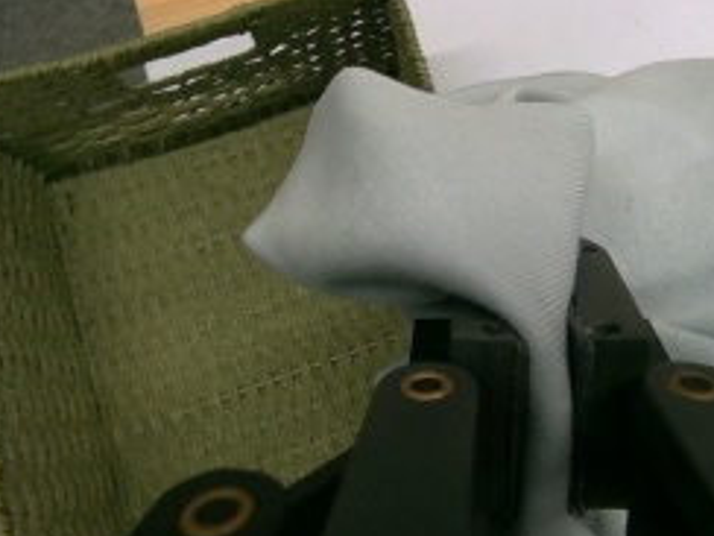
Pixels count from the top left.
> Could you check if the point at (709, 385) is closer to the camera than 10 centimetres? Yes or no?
Yes
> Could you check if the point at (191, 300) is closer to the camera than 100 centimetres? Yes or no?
Yes
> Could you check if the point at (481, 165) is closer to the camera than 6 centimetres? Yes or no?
No
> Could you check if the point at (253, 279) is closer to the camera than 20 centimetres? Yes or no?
No
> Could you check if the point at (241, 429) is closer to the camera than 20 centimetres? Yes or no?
No
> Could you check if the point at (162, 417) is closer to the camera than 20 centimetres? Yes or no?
No
